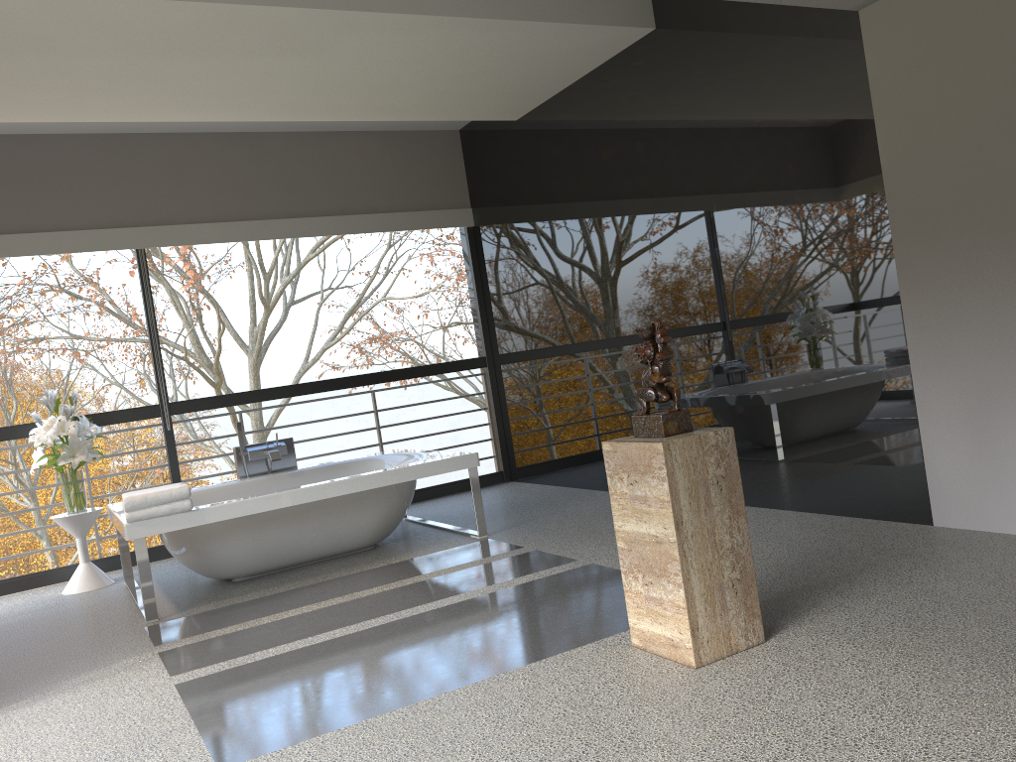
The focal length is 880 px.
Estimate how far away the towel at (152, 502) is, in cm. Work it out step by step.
Opposite edges: (123, 508), (190, 495)
Real size ≈ 35.2 cm
Size in pixels = sqrt((190 - 123)^2 + (508 - 495)^2) = 68 px
Distance = focal length * real size / size in pixels = 880 * 35.2 / 68 = 455.5 cm
